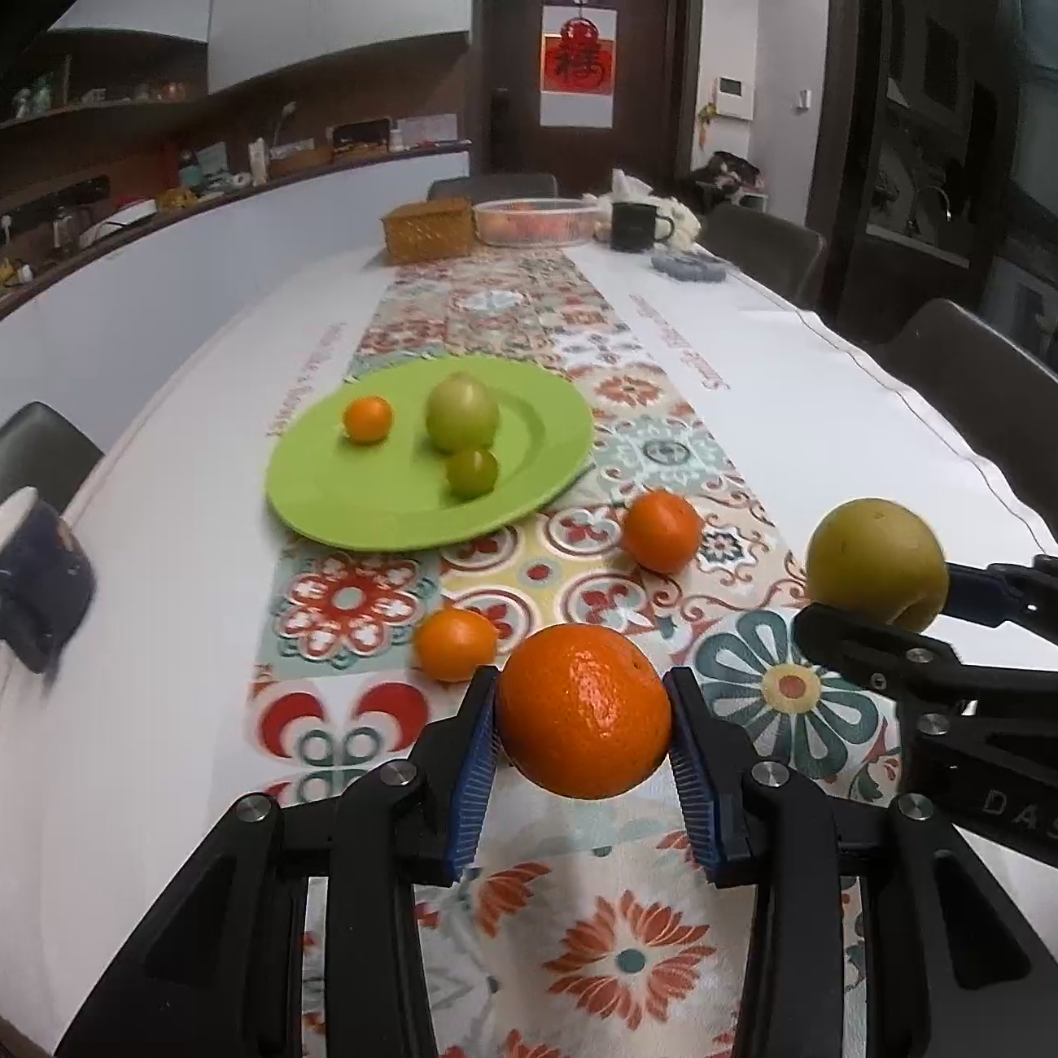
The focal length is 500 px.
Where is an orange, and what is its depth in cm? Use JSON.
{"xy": [581, 718], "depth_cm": 9.1}
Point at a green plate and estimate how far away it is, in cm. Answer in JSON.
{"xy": [342, 494], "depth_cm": 27.9}
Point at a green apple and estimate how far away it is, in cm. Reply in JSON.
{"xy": [875, 560], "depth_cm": 12.4}
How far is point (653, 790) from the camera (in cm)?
17.5
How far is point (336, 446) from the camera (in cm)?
31.2
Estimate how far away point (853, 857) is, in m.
0.061
